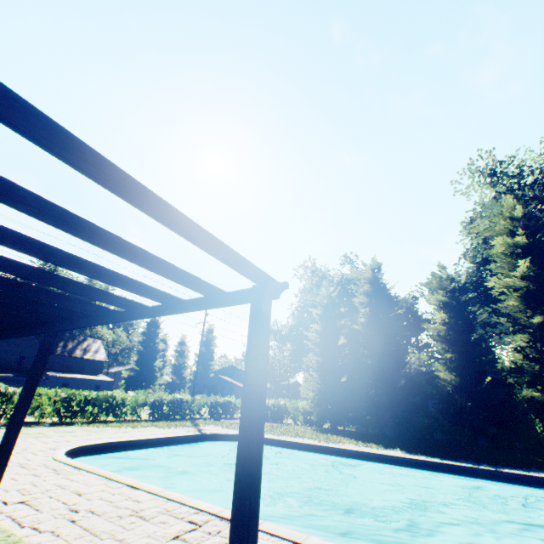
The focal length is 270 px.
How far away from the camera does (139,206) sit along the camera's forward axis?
1.79m

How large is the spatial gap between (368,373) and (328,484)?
9594mm

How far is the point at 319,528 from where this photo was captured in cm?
1098

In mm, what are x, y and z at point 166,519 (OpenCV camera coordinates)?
(-1789, 4188, 4598)

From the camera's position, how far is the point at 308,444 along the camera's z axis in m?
13.8

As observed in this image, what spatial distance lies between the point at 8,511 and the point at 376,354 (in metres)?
19.9

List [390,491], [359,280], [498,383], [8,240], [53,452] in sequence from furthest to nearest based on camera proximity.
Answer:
[359,280] > [498,383] > [390,491] > [53,452] > [8,240]

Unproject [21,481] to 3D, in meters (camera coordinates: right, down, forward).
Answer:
(-5.51, 4.61, 5.99)

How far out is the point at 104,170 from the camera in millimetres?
1610

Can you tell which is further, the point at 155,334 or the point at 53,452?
the point at 155,334

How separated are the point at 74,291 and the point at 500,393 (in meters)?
21.6

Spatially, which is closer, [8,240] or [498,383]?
[8,240]

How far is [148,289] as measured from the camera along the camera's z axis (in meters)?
3.51

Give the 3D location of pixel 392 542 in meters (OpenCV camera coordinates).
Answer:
(4.34, 9.77, 9.82)

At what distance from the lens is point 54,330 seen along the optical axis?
16.8 feet

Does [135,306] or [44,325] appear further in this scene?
[44,325]

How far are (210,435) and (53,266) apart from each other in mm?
67574

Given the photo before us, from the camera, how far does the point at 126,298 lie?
13.3 ft

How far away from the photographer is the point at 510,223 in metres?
20.4

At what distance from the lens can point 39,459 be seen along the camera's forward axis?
25.8ft

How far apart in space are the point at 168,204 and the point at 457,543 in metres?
14.9

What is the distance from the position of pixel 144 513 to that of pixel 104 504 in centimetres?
94

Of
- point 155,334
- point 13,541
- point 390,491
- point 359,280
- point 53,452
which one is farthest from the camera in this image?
point 155,334
